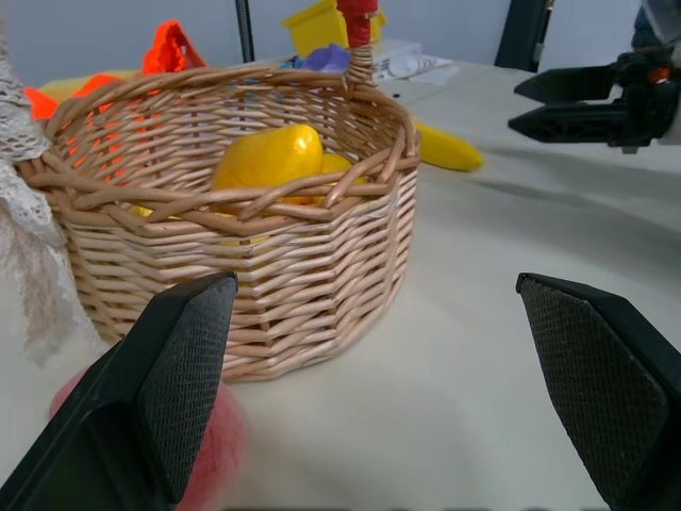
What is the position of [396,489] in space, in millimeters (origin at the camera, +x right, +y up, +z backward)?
(21, -90, -160)

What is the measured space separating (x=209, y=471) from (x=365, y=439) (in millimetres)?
68

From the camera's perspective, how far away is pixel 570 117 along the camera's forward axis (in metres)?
0.29

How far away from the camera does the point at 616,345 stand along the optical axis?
66mm

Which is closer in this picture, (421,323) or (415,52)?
(421,323)

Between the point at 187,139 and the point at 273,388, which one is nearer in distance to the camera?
the point at 273,388

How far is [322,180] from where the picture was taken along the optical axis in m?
0.16

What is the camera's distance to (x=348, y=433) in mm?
180

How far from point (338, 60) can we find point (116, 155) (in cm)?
35.5

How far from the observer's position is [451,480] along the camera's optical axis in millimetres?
163

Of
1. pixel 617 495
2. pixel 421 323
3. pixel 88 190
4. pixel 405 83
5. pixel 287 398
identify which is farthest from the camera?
pixel 405 83

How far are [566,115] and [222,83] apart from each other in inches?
9.51

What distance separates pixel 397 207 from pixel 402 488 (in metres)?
0.12

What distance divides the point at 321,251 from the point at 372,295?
0.05 meters

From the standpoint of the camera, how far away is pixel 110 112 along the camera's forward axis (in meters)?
0.25

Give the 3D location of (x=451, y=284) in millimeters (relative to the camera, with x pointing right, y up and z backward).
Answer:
(69, -17, -261)

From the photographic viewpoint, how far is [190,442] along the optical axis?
73 mm

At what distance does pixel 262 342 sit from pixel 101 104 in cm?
16.9

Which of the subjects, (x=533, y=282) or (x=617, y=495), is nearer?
(x=617, y=495)

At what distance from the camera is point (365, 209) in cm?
17.6

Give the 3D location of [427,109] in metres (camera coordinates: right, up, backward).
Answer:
(0.116, 0.198, -0.561)

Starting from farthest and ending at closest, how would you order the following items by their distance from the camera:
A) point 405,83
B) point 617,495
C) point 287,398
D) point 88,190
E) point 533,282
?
point 405,83 > point 287,398 > point 88,190 > point 533,282 > point 617,495

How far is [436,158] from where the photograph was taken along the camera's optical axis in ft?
1.32
